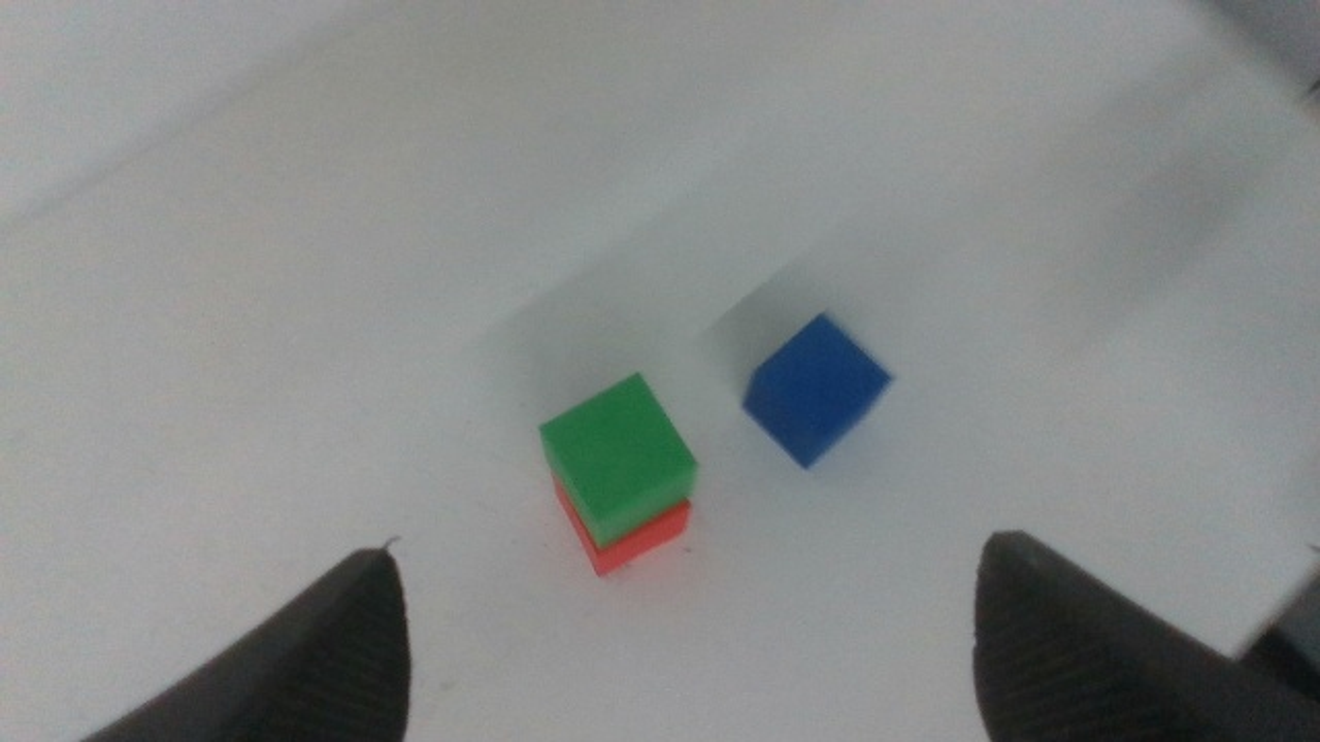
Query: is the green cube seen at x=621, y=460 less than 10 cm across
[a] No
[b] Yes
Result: b
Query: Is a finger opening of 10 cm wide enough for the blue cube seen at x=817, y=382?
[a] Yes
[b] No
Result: a
